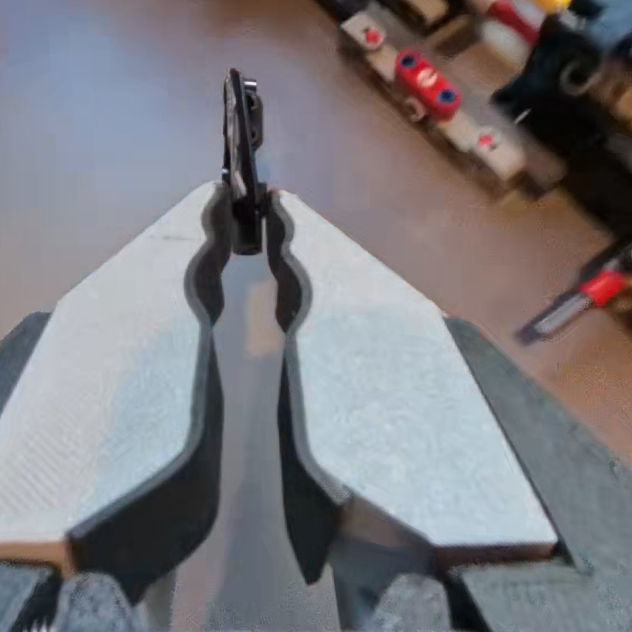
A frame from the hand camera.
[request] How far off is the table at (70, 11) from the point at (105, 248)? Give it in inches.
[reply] 4.0 inches
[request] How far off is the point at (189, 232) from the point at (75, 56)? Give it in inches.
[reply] 5.6 inches
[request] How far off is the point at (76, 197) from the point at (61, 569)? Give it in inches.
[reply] 6.1 inches
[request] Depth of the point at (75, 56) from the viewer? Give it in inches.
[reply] 8.2 inches
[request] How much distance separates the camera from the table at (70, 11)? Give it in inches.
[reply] 8.5 inches
